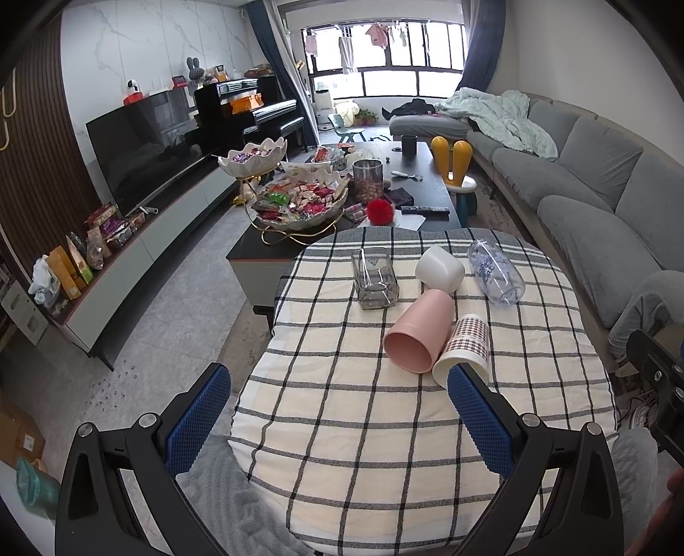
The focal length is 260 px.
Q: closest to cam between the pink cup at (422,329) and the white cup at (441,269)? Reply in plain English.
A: That would be the pink cup.
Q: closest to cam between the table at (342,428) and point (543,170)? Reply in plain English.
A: That would be the table at (342,428).
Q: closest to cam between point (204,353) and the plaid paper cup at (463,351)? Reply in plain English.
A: That would be the plaid paper cup at (463,351).
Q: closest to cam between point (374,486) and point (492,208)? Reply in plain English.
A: That would be point (374,486).
